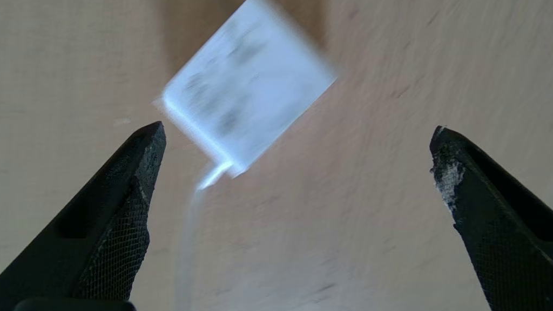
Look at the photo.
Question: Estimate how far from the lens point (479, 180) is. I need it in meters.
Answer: 0.086 metres

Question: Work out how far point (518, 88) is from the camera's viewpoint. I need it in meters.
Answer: 0.181 metres

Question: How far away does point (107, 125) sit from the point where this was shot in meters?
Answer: 0.192 metres

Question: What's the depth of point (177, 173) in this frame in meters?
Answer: 0.193 metres

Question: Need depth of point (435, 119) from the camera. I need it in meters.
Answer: 0.185 metres

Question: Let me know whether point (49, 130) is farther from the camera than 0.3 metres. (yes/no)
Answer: no

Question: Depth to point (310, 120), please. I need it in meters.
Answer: 0.187 metres

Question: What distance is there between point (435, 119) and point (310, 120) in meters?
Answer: 0.066 metres

